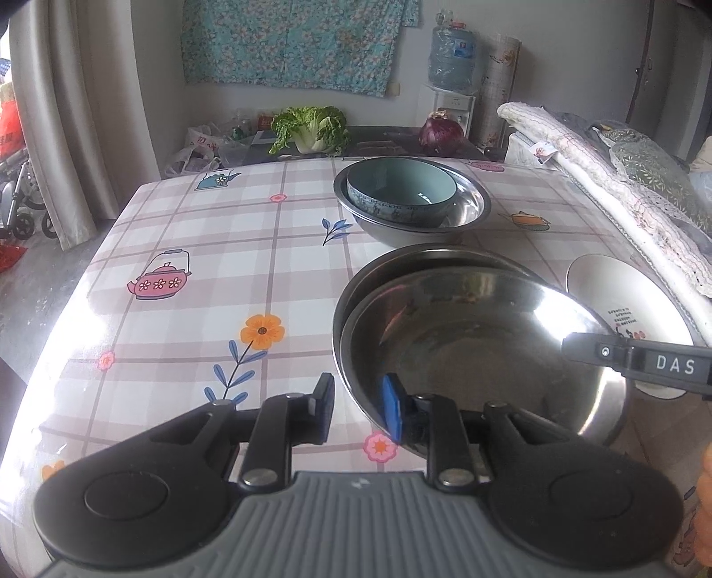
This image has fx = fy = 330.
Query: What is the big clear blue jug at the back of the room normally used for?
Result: Holding drinking water
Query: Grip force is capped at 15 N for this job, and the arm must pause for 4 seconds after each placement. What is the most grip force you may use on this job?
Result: You may use at most 15 N of grip force.
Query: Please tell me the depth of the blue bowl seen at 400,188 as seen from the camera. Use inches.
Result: 14.1 inches
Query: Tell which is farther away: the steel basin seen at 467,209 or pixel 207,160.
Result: pixel 207,160
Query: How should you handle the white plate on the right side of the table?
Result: Grip it gently by the rim and set it down softly so it doesn't chip or crack.
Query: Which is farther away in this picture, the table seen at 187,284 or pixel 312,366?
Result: the table seen at 187,284
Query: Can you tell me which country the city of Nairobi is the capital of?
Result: Nairobi is the capital of Kenya.
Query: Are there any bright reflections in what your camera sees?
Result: Yes, glare on the shiny metal and tabletop
